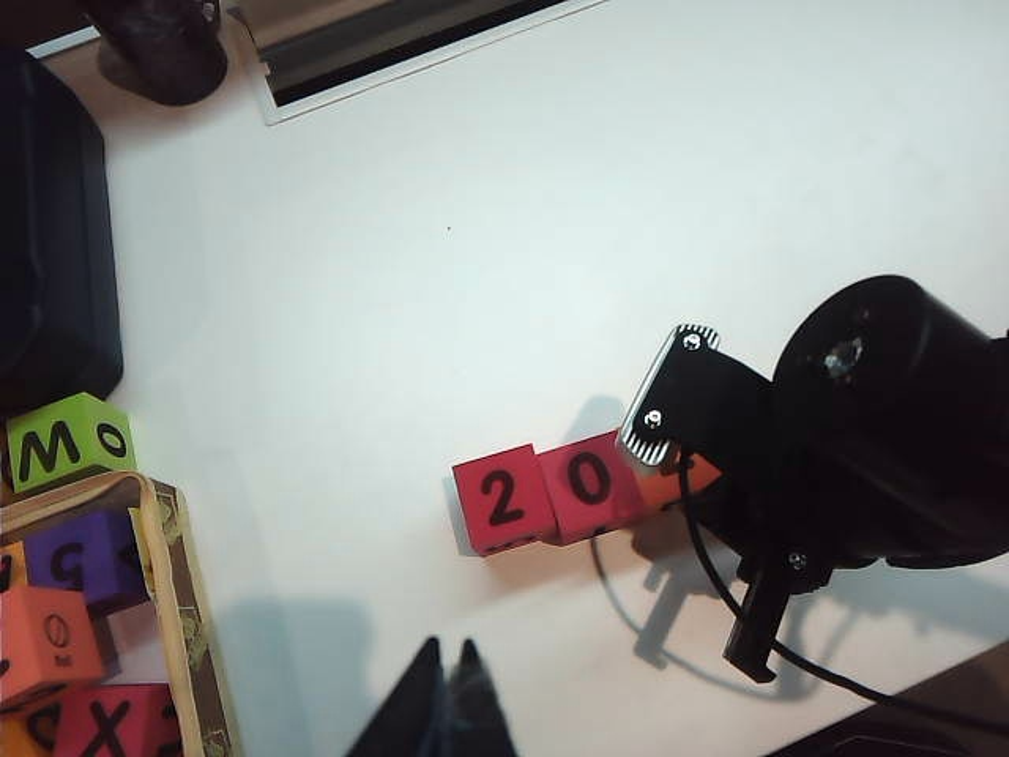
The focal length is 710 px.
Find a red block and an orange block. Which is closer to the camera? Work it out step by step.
Red block: at (502, 492), depth ≈ 42.0 cm
Orange block: at (48, 639), depth ≈ 36.7 cm
Compare the depths: 36.7 < 42.0
Answer: orange block
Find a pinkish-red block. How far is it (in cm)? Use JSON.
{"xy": [117, 721], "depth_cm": 38.7}
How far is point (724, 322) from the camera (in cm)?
50.1
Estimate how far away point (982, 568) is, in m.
0.434
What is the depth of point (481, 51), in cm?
60.1
